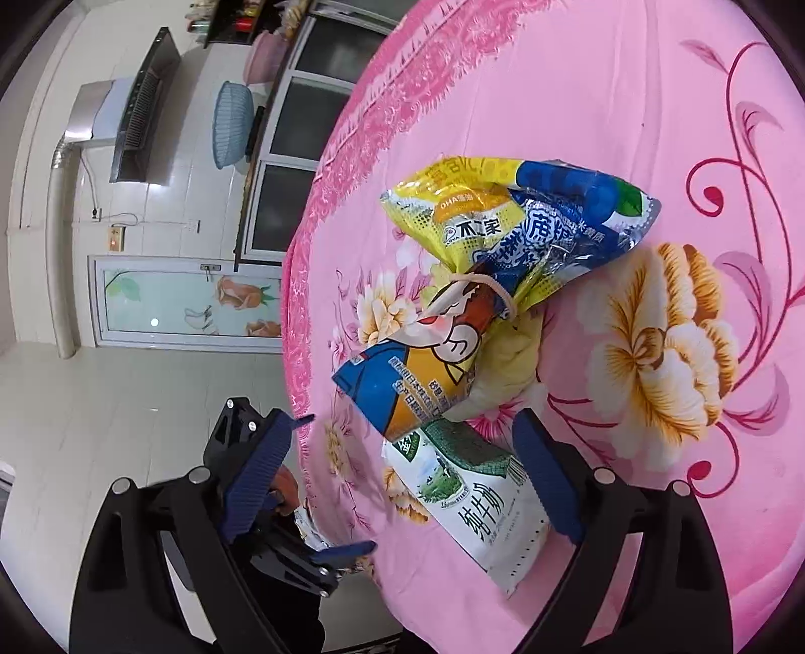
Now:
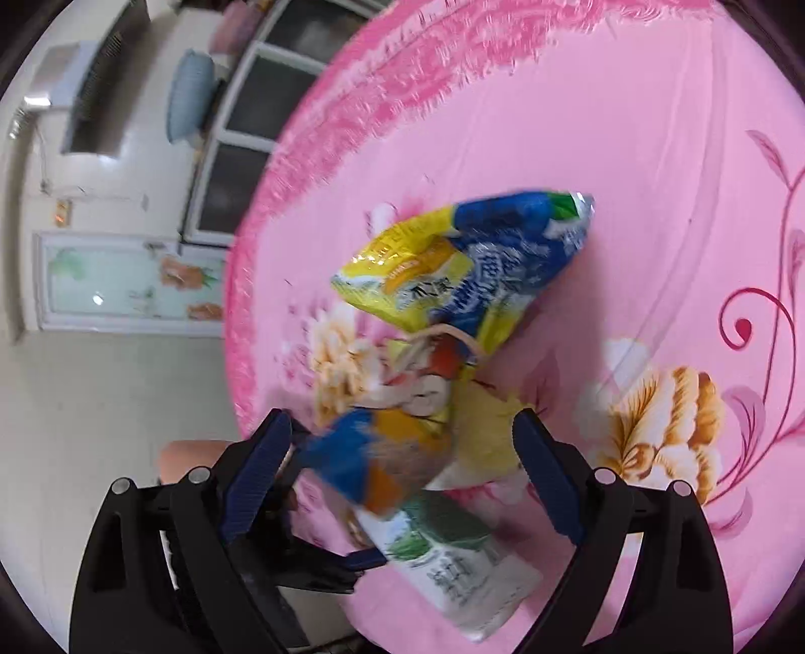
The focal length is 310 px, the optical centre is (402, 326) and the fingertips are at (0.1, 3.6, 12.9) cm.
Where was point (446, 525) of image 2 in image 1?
[470, 453]
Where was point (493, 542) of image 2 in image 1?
[516, 463]
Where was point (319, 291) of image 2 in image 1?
[365, 270]
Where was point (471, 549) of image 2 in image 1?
[497, 474]
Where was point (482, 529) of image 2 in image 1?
[509, 452]
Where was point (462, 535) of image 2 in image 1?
[487, 459]
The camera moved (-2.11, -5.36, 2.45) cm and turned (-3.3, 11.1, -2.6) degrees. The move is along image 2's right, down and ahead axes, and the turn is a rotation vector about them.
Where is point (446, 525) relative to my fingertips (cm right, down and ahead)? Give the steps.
In image 1: (470, 453)
Lens distortion: too large to triangulate
Depth ≈ 15.5 cm
Right of the camera ≈ 2.6 cm
Down from the camera ≈ 11.8 cm
Offset = (right, down, depth) - fingertips = (2.6, 11.8, 15.5) - (0.1, 3.6, 12.9) = (2.5, 8.2, 2.6) cm
Is that point where the fingertips would close? no
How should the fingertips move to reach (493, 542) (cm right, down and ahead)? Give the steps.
In image 1: (516, 463)
Lens distortion: too large to triangulate
Depth ≈ 13.3 cm
Right of the camera ≈ 4.9 cm
Down from the camera ≈ 11.7 cm
Offset = (right, down, depth) - fingertips = (4.9, 11.7, 13.3) - (0.1, 3.6, 12.9) = (4.8, 8.1, 0.4) cm
Is that point where the fingertips would close? no
